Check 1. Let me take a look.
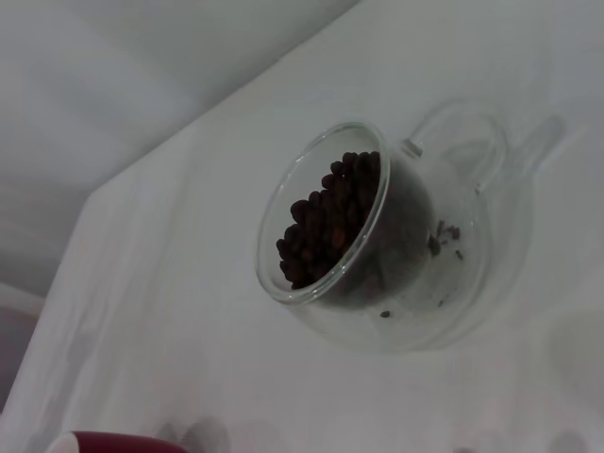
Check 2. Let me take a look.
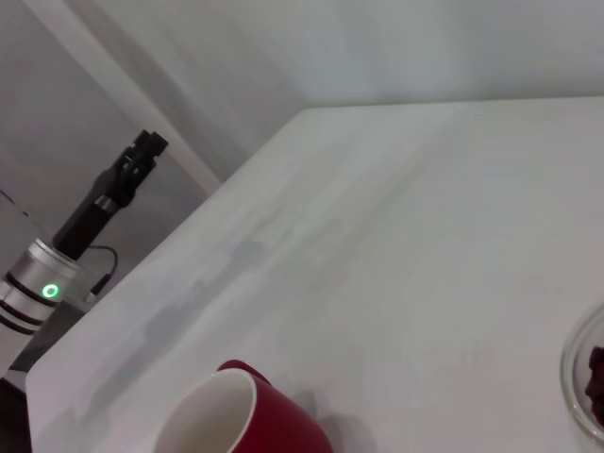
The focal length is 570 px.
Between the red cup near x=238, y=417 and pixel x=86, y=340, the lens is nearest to the red cup near x=238, y=417.
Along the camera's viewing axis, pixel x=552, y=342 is 32.3 centimeters out.
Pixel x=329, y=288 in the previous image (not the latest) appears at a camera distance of 21.9 centimeters.
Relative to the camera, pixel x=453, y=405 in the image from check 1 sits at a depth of 23.5 centimeters.
